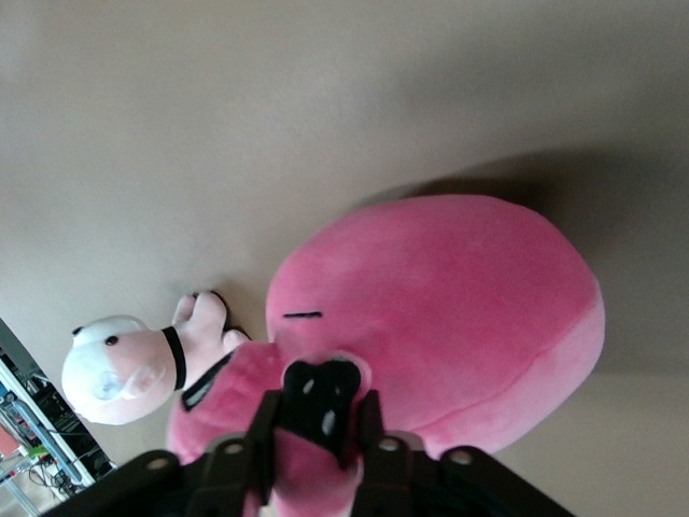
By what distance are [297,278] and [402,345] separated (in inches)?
2.40

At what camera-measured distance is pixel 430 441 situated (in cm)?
15.6

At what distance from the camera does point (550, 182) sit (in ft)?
0.760

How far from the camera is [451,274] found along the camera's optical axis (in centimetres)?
18.2

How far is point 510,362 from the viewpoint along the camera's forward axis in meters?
0.168

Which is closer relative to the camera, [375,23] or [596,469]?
[375,23]

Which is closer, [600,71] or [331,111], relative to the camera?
[600,71]

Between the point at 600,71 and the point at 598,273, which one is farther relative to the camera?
the point at 598,273

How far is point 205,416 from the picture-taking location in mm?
154

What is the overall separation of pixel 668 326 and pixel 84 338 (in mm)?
485

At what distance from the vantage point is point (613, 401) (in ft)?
0.908

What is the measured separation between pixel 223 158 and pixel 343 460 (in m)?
0.309

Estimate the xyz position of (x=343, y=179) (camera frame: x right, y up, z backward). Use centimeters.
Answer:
(-0.2, 6.0, -31.1)

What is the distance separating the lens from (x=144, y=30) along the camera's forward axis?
35.1cm

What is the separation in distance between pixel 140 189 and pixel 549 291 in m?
0.454

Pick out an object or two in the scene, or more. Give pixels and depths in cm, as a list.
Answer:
- pink toy (453, 312): 17.2 cm

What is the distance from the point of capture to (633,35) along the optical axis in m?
0.183

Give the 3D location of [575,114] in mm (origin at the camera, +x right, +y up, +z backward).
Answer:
(116, 74, -209)
